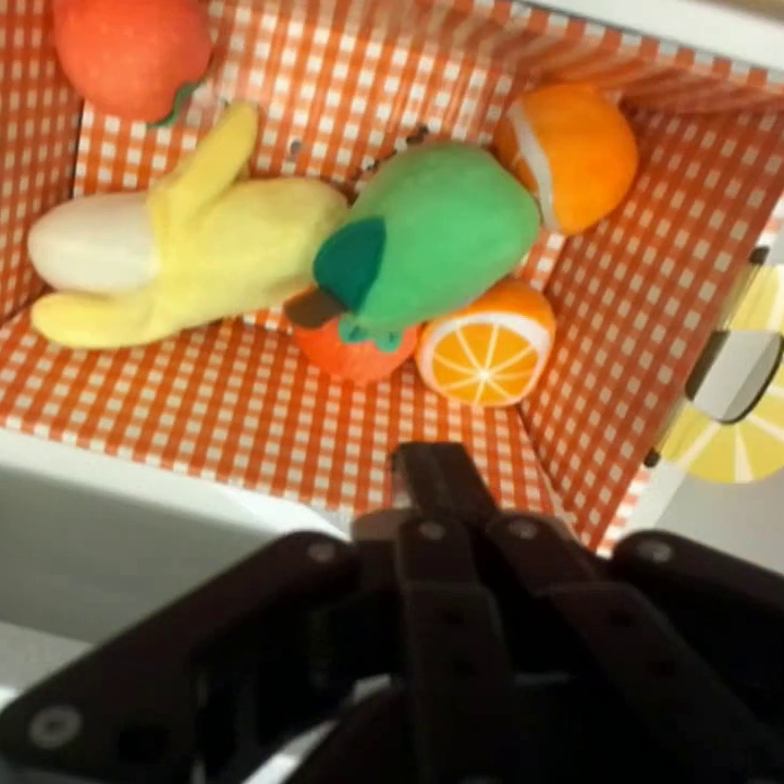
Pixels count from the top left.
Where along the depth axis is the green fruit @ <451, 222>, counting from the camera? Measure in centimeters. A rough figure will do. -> Roughly 28 cm
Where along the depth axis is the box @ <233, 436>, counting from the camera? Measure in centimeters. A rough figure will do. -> Roughly 32 cm
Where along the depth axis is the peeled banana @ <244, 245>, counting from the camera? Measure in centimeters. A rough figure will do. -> Roughly 31 cm
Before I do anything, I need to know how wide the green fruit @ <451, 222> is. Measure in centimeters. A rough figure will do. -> Roughly 8 cm
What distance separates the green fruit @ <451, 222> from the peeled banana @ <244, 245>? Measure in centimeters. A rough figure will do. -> Roughly 8 cm
